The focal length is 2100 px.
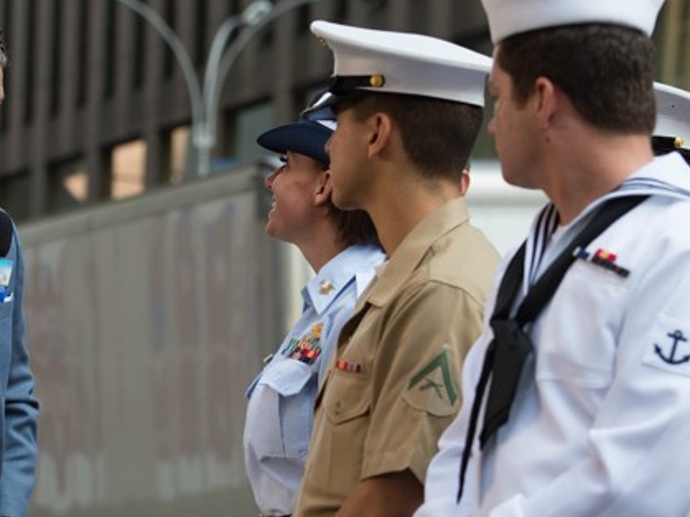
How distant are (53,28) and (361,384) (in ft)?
157

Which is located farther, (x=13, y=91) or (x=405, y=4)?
(x=13, y=91)

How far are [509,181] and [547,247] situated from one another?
0.47 feet

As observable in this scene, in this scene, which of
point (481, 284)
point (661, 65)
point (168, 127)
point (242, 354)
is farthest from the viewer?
point (168, 127)

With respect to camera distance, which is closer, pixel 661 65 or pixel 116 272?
pixel 116 272

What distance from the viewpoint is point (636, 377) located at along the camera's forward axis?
3336 mm

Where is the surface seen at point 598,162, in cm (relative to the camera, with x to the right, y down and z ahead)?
(44, -17, 363)

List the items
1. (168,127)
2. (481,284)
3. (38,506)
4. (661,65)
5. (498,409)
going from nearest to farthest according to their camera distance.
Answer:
1. (498,409)
2. (481,284)
3. (38,506)
4. (661,65)
5. (168,127)

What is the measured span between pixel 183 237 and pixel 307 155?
26.5 feet

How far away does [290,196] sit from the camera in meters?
5.66

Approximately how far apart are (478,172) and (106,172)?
36888 millimetres

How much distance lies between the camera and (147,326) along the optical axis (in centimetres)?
1410

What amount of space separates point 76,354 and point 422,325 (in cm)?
1082

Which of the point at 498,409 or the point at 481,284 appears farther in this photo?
the point at 481,284

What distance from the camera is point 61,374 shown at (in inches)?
594

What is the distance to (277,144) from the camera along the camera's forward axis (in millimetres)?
5653

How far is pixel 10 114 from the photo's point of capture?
172 feet

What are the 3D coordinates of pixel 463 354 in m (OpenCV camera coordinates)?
(0.24, 0.19, 4.15)

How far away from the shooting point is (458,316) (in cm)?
418

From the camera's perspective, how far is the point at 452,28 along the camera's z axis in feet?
116

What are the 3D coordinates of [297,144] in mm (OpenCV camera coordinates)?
(-127, -304, 5570)

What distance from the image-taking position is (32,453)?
218 inches

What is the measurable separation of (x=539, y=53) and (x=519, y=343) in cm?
51
